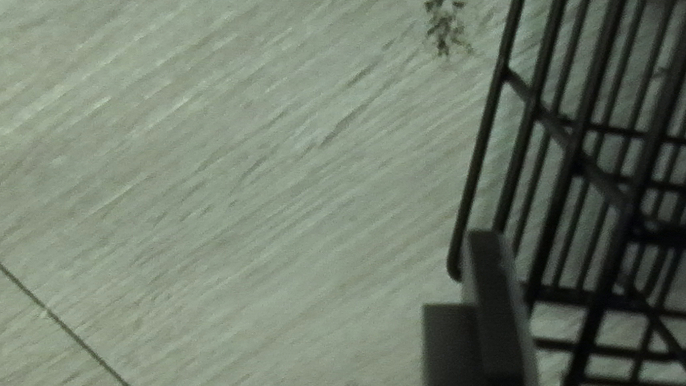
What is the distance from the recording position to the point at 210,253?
0.236m

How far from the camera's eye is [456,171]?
0.758 ft

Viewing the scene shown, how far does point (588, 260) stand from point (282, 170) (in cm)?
9.0

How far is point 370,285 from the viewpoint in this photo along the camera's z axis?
24.2cm

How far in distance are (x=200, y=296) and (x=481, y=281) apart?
128 mm

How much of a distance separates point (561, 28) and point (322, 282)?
9.3 centimetres

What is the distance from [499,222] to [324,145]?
5.1 centimetres

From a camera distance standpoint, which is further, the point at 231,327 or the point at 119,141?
the point at 231,327

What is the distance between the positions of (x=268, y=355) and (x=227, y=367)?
12mm

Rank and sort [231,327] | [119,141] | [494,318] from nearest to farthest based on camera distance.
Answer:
[494,318] < [119,141] < [231,327]

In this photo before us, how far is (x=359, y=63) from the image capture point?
0.219 meters

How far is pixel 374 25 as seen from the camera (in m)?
0.216

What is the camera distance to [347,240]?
237 millimetres

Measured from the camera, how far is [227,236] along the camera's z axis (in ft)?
0.769

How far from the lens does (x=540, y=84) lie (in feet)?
0.692

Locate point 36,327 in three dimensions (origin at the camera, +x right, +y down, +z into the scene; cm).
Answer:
(-8.3, 3.7, 24.1)

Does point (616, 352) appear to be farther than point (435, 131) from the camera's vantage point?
Yes

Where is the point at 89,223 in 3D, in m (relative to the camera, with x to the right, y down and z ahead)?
(-0.065, 0.008, 0.230)

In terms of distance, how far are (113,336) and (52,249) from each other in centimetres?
3.0

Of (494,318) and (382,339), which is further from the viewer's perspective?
(382,339)

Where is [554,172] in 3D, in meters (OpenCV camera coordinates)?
(0.058, -0.006, 0.235)

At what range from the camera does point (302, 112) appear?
0.731ft

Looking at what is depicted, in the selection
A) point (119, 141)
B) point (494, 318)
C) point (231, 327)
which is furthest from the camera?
point (231, 327)
